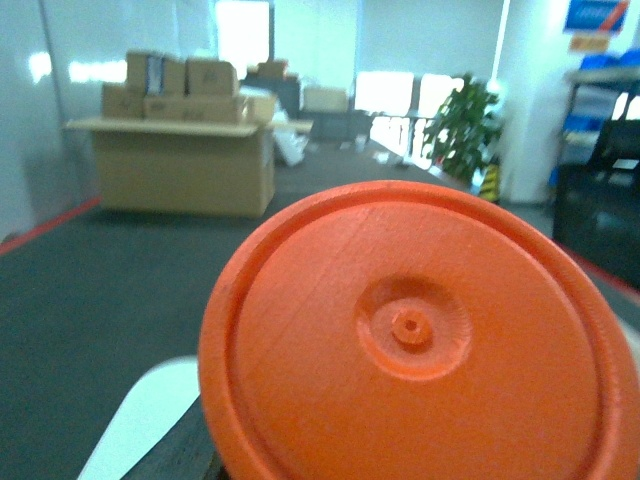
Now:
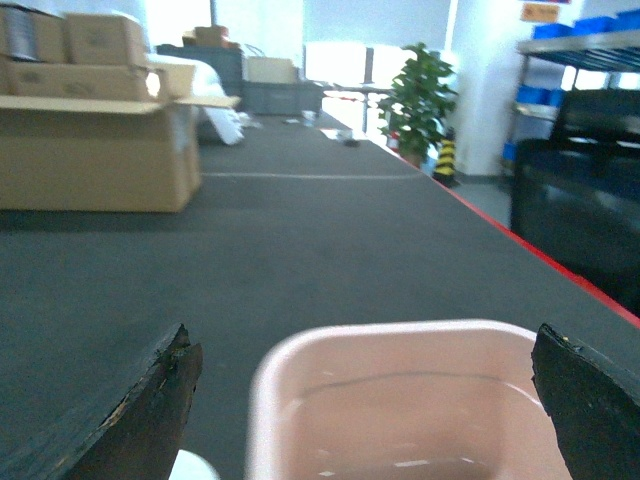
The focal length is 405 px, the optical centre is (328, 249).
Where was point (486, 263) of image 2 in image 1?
hidden
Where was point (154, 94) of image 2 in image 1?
[246, 120]
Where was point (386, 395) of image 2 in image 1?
hidden
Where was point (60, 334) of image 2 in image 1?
[192, 296]
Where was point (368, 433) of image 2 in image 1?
hidden
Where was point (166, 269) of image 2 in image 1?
hidden
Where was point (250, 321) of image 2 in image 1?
hidden
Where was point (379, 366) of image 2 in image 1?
hidden
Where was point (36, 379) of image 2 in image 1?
[185, 322]
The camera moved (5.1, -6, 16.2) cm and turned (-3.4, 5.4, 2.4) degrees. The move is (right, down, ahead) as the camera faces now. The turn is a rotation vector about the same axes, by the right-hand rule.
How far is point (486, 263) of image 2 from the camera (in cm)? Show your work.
Same point in image 1: hidden, so can't triangulate
Depth by eye ≈ 80.3 cm
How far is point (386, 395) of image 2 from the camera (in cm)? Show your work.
Same point in image 1: hidden, so can't triangulate
Depth by eye ≈ 32.9 cm
